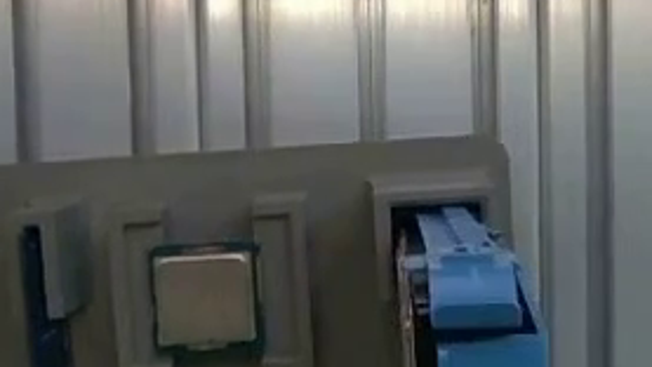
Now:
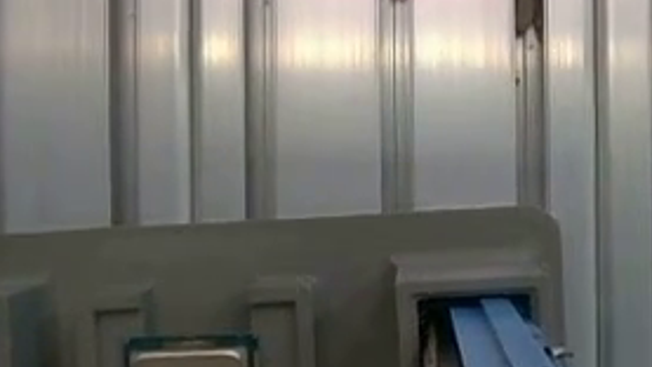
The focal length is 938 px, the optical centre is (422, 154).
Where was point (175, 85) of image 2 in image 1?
[184, 37]
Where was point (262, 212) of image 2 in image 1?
[260, 142]
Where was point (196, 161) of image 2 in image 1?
[203, 99]
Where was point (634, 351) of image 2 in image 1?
[570, 255]
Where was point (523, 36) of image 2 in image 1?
out of view
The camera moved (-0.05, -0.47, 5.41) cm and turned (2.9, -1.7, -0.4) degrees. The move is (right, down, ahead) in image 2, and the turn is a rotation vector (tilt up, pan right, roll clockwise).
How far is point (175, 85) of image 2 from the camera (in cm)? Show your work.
Match in image 1: (184, 37)
Lens distortion: small
With the camera's turn undone = (184, 37) rotated by (-2.9, 1.7, 0.4) degrees = (215, 84)
Shift in x = 215 - 175 = 40 px
Pixels from centre = 215 - 422 = -207 px
Depth = (focal length · move right - pixels from centre · move ahead) / shift = (938 · (-0.05) - (-207) · 5.41) / 40 = (-46.9 - (-1119.87)) / 40 = 1072.97 / 40 = 26.8 cm
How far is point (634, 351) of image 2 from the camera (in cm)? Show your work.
Match in image 1: (570, 255)
Lens distortion: small
With the camera's turn undone = (570, 255) rotated by (-2.9, 1.7, 0.4) degrees = (599, 305)
Shift in y = 305 - 351 = -46 px
Pixels from centre = 305 - 154 = 151 px
Depth = (focal length · move down - pixels from centre · move ahead) / shift = (938 · (-0.47) - 151 · 5.41) / (-46) = (-440.86 - 816.91) / (-46) = -1257.77 / (-46) = 27.3 cm
